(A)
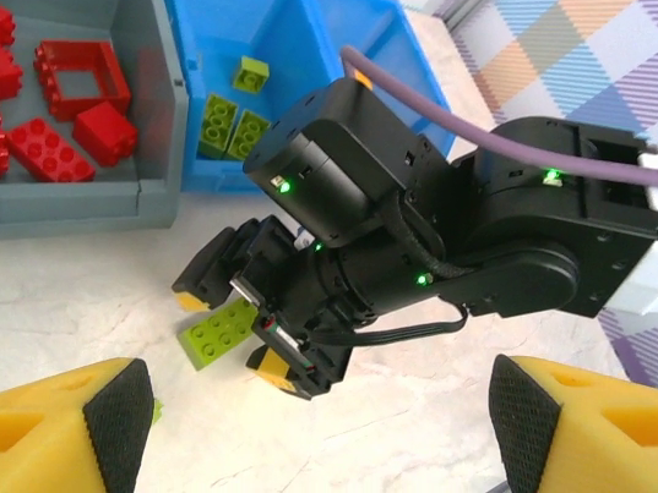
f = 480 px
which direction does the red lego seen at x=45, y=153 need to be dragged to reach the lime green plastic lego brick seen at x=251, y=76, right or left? right
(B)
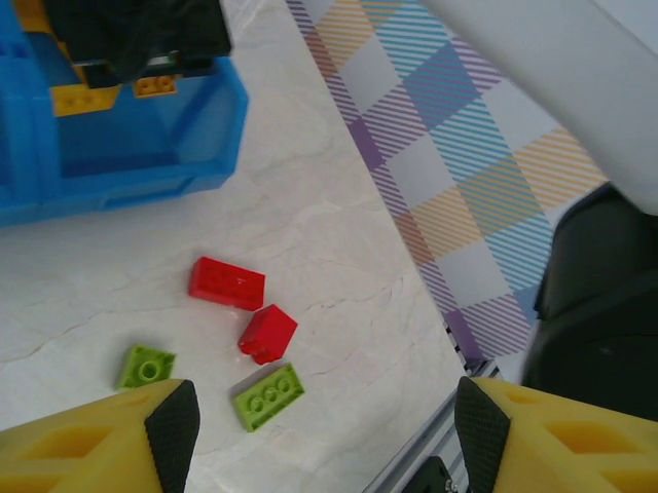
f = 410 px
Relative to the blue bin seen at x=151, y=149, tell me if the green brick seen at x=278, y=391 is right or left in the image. right
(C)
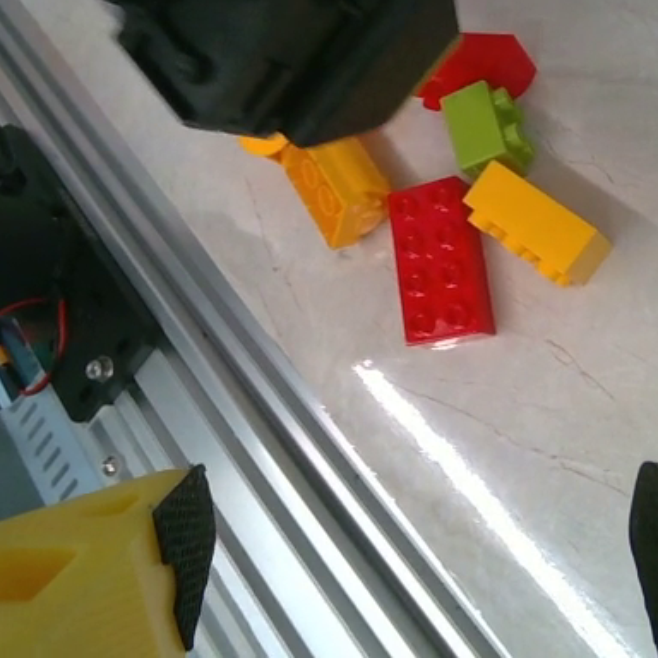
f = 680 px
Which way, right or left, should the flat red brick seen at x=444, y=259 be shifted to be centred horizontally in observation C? left
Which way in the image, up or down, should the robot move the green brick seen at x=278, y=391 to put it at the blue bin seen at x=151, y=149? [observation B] up
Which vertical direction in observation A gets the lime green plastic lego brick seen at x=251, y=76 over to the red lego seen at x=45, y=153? down
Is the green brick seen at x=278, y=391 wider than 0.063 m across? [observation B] no
